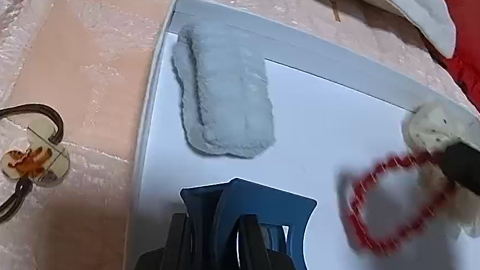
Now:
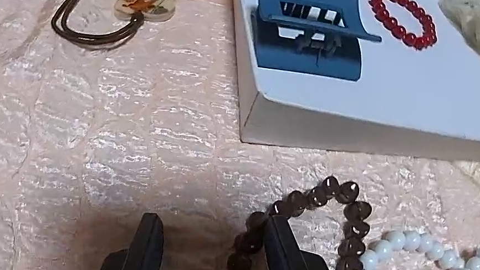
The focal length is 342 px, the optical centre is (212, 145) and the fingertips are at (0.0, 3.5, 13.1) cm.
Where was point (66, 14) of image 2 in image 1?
out of view
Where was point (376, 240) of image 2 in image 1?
out of view
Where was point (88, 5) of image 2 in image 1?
out of view
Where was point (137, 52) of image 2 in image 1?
[18, 237]
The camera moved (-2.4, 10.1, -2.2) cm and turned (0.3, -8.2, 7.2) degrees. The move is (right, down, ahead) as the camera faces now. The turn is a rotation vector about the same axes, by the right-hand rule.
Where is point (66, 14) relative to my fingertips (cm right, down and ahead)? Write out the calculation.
Match in image 1: out of view, so can't triangulate
Depth ≈ 16.3 cm
Right of the camera ≈ -7.9 cm
Down from the camera ≈ -7.0 cm
From the fingertips = (right, down, depth) − fingertips = (-7.9, -7.0, 16.3) − (0.0, 3.5, 13.1) = (-7.9, -10.5, 3.2) cm
Between the fingers? no
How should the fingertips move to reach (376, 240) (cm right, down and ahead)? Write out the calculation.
Match in image 1: out of view, so can't triangulate
Depth ≈ 13.6 cm
Right of the camera ≈ 7.3 cm
Down from the camera ≈ 4.3 cm
From the fingertips = (right, down, depth) − fingertips = (7.3, 4.3, 13.6) − (0.0, 3.5, 13.1) = (7.3, 0.8, 0.5) cm
Between the fingers? no
